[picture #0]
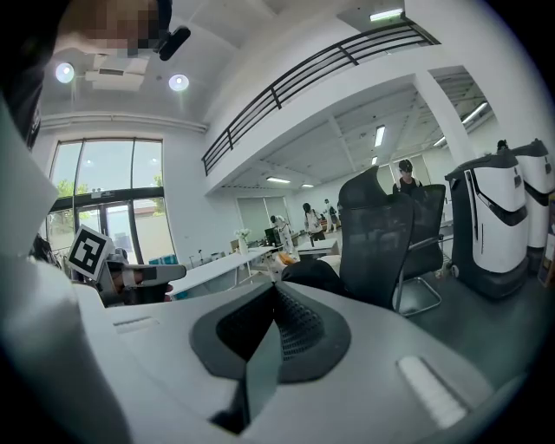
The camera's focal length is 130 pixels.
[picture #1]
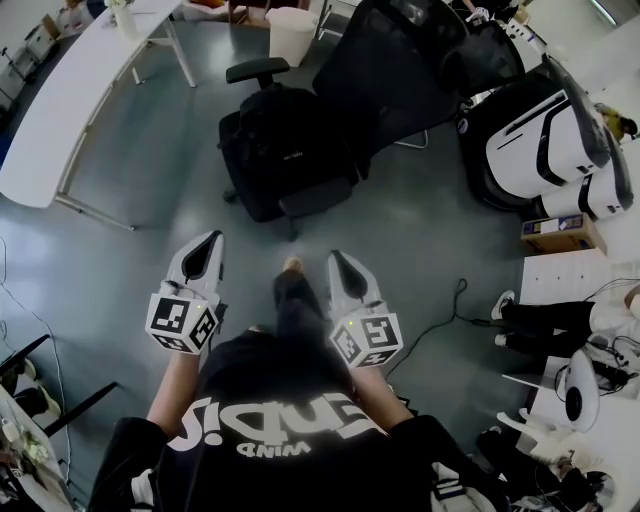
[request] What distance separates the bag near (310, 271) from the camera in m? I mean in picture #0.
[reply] 0.51
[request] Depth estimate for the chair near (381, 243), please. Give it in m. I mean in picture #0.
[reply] 0.46
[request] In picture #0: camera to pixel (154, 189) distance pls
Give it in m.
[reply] 2.86
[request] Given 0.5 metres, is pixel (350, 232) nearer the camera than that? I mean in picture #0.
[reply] No.
